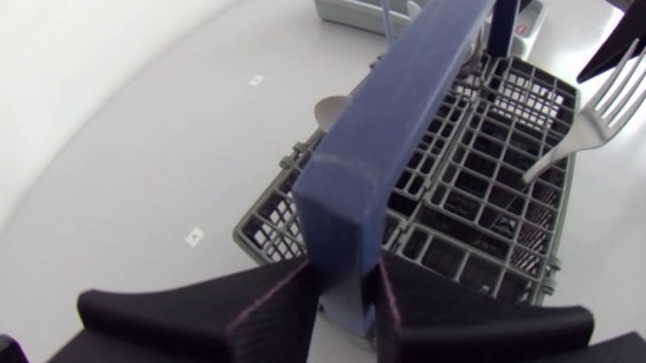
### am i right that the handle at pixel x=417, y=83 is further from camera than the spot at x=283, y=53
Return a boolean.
False

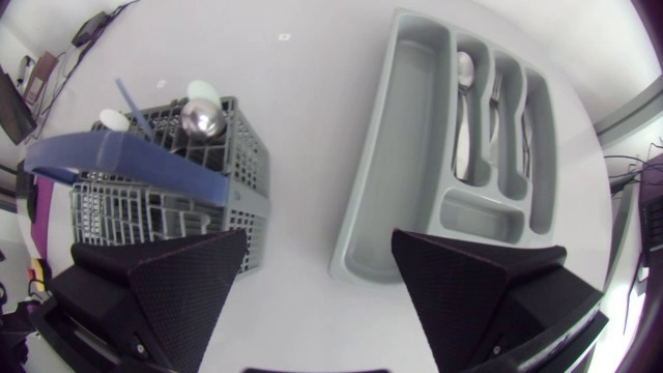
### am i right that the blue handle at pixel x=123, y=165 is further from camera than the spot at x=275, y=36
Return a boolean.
False

